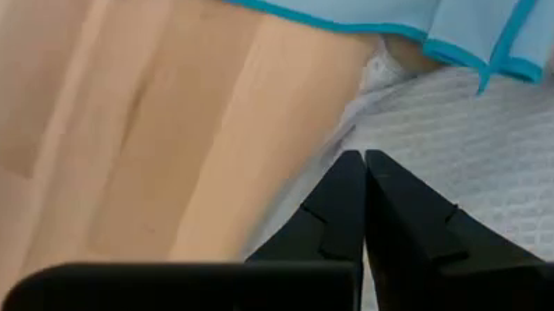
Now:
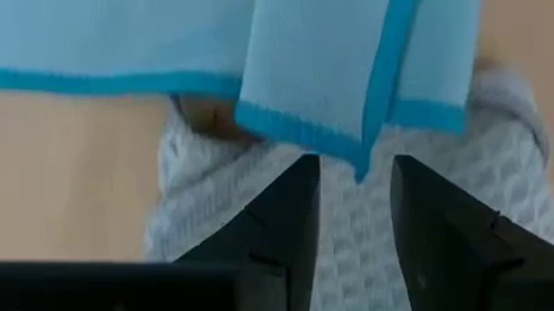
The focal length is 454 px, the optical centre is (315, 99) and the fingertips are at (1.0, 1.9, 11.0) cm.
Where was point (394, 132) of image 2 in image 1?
[499, 78]
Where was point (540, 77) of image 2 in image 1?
out of view
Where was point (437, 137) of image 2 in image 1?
[523, 87]
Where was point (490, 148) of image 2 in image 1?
out of view
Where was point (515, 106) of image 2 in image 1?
out of view
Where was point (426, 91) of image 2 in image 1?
[524, 54]
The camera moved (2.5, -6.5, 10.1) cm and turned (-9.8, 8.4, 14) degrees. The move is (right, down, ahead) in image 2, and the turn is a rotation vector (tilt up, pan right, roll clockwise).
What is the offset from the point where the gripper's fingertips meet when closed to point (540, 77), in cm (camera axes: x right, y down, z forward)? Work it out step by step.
In image 1: out of view, so can't triangulate
Depth ≈ 14.3 cm
Right of the camera = (x - centre x) * depth / focal length = (540 - 315) * 14.3 / 454 = 7.1 cm
Down from the camera = (y - centre y) * depth / focal length = (77 - 99) * 14.3 / 454 = -0.7 cm
Offset = (right, down, depth) - fingertips = (7.1, -0.7, 14.3) - (1.0, 1.9, 11.0) = (6.1, -2.6, 3.3) cm
Would the fingertips close on that exact spot? no
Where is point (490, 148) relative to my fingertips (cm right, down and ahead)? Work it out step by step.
In image 1: out of view, so can't triangulate
Depth ≈ 12.5 cm
Right of the camera = (x - centre x) * depth / focal length = (490 - 315) * 12.5 / 454 = 4.8 cm
Down from the camera = (y - centre y) * depth / focal length = (148 - 99) * 12.5 / 454 = 1.3 cm
Offset = (right, down, depth) - fingertips = (4.8, 1.3, 12.5) - (1.0, 1.9, 11.0) = (3.8, -0.6, 1.5) cm
Would the fingertips close on that exact spot? no
